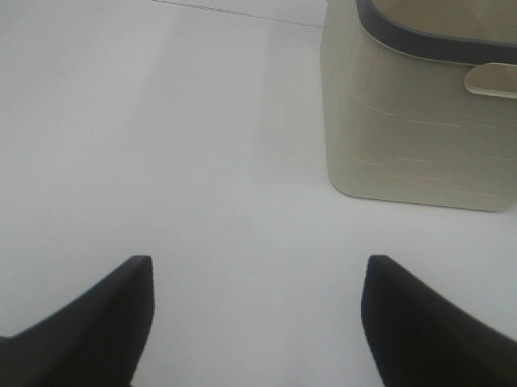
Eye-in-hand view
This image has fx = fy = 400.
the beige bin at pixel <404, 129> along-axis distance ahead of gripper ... 26 cm.
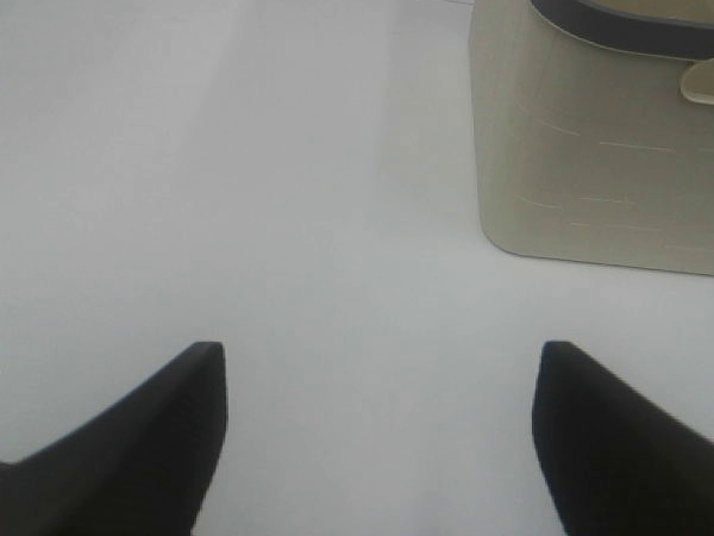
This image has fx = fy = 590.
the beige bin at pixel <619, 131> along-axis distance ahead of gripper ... 24 cm.
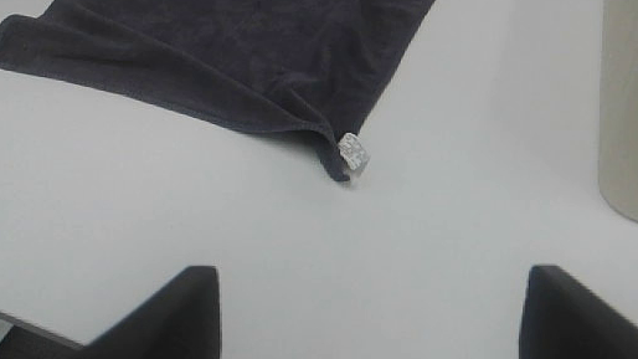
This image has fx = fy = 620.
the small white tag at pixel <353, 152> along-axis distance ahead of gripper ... 33 cm.
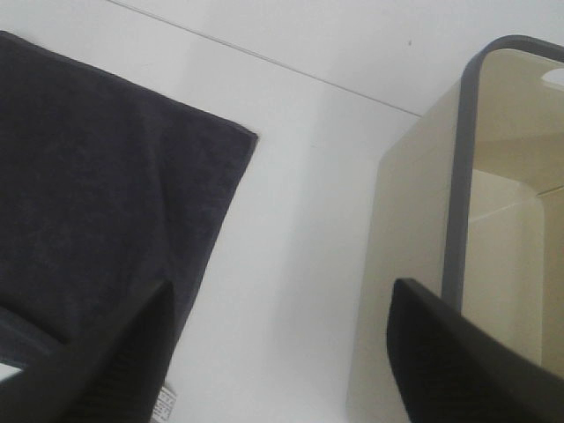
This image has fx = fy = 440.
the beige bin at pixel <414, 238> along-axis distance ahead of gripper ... 23 cm.
